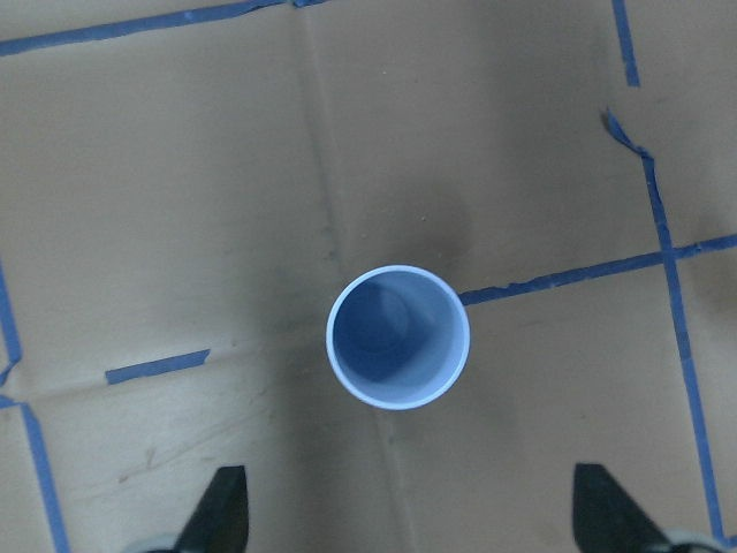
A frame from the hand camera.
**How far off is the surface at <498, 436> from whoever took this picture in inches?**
About 16.1 inches

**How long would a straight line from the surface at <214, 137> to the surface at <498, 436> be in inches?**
About 12.1 inches

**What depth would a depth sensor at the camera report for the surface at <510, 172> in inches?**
About 16.0 inches

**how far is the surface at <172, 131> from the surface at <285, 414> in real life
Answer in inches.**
About 8.7 inches

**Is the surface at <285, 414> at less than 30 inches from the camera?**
Yes

